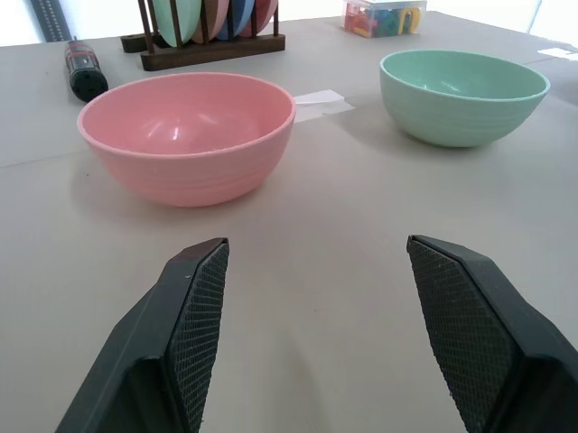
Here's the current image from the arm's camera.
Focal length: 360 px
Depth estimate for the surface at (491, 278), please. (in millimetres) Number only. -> 71
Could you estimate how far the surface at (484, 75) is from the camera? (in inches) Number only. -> 13.8
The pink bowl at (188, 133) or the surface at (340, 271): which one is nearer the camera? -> surface at (340, 271)
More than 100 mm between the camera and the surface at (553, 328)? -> No.
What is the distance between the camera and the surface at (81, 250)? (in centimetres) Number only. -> 21.8
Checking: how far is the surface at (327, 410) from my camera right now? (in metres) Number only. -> 0.142
